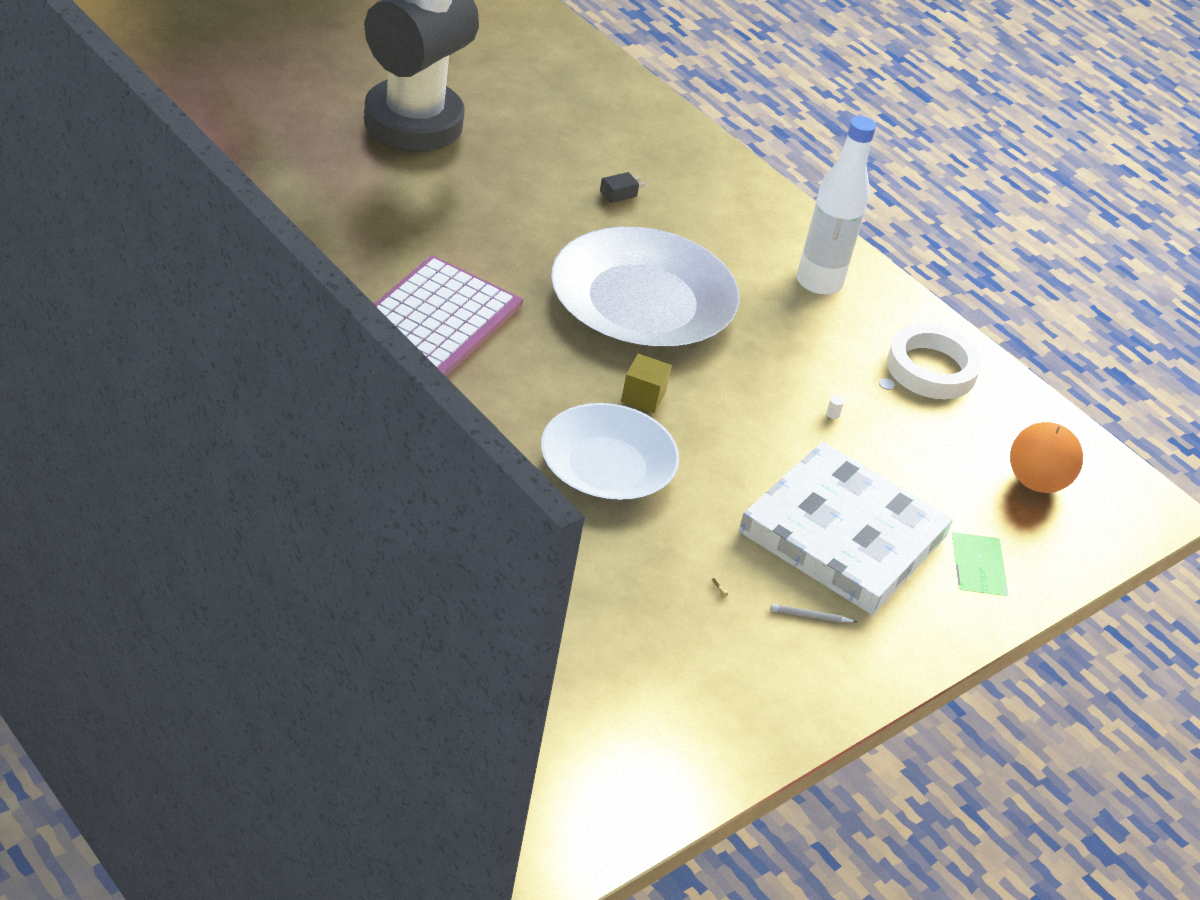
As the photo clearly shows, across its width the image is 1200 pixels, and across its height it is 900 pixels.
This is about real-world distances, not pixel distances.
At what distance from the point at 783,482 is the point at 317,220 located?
2.231ft

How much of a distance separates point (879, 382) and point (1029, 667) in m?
0.84

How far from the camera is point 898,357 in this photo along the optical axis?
2.23 m

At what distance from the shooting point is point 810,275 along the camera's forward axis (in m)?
2.33

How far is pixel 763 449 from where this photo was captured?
6.952 feet

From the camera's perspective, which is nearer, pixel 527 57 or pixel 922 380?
pixel 922 380

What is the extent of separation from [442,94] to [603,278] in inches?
13.86

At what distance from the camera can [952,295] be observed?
3.55 m

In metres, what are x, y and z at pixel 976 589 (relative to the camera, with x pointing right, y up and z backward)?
(0.397, -0.147, -2.004)

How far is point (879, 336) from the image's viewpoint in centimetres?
229.8

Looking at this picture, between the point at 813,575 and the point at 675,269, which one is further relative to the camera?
the point at 675,269

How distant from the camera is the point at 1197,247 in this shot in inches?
148.89

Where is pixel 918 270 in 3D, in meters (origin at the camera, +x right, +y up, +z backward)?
(0.602, 0.339, -3.592)

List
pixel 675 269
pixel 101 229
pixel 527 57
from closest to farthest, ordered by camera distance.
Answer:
pixel 101 229 → pixel 675 269 → pixel 527 57

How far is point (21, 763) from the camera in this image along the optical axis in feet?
8.21

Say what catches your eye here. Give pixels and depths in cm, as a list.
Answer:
- charger (620, 187): 241.1 cm
- box (846, 526): 200.5 cm

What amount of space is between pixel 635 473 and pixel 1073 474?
485 millimetres

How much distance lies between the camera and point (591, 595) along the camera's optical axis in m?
1.92
